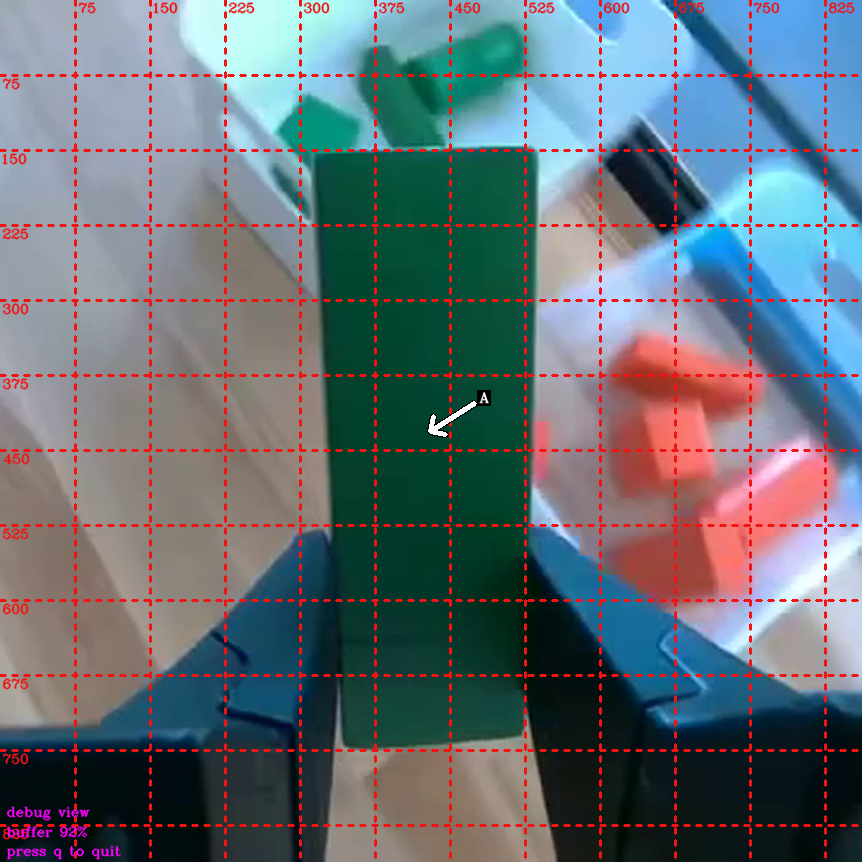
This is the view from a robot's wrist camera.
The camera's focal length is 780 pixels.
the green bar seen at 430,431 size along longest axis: 7 centimetres
